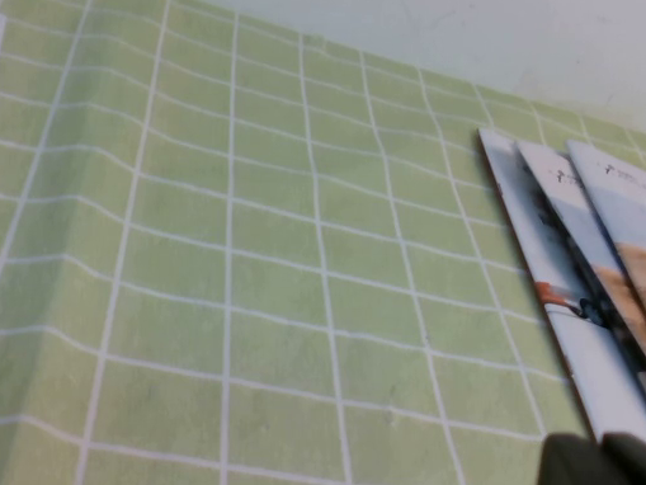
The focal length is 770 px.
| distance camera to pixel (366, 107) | 52.0 centimetres. |
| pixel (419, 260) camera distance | 41.0 centimetres. |
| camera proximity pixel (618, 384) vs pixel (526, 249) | Pixel (618, 384). |
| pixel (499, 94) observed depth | 62.2 centimetres. |
